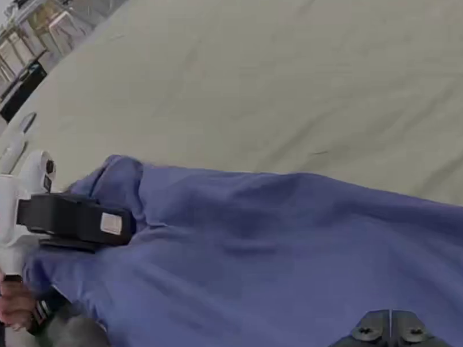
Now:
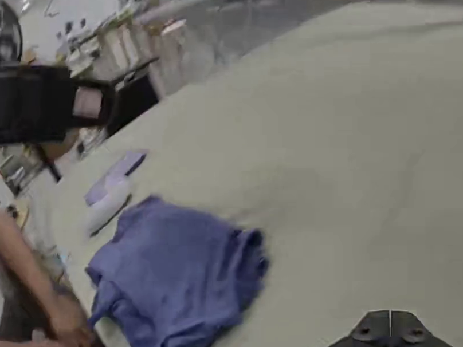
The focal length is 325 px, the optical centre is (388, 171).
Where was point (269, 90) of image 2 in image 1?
[120, 34]
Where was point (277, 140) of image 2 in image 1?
[118, 64]
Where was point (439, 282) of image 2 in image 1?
[195, 106]
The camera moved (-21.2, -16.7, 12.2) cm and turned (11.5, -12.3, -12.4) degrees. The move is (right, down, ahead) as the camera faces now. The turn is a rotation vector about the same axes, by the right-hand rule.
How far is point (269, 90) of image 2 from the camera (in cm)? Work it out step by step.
In image 1: (120, 34)
Lens distortion: too large to triangulate
Depth ~ 74.7 cm
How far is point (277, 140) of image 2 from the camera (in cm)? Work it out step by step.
In image 1: (118, 64)
Lens distortion: too large to triangulate
Depth ~ 56.9 cm
